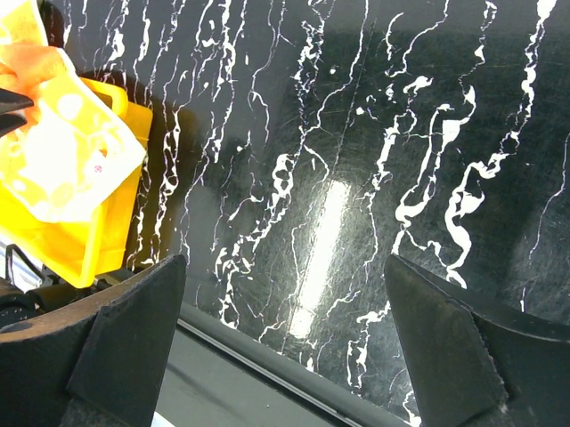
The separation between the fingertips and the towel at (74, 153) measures 39.7 cm.
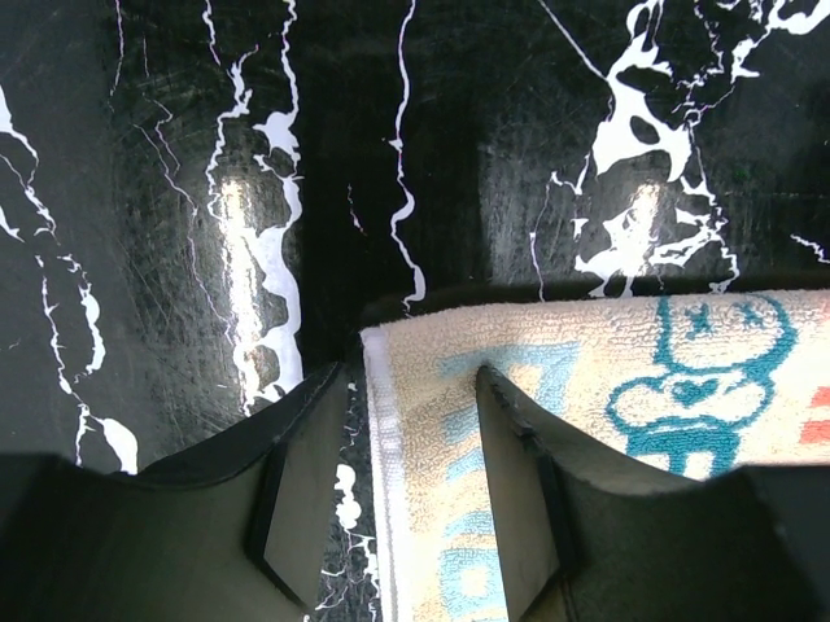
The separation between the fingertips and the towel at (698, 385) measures 8.9 cm.
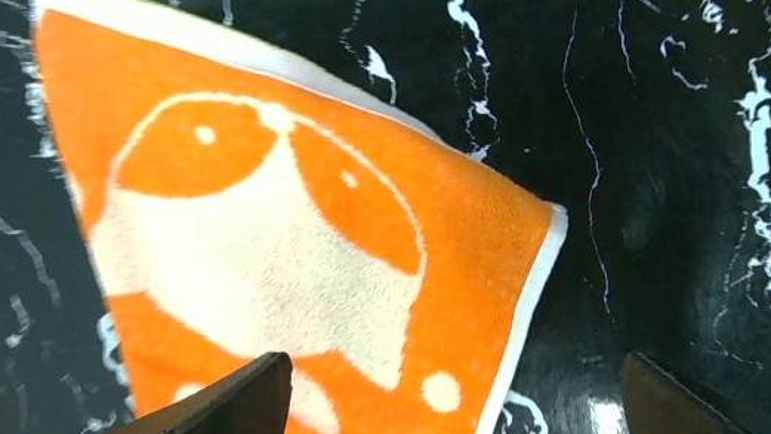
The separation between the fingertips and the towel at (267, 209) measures 13.3 cm.
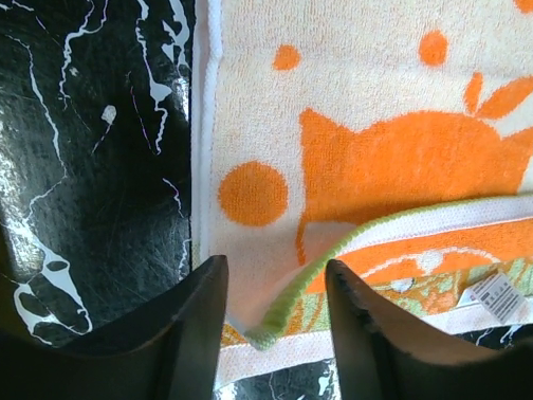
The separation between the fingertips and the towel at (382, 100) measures 9.7 cm.
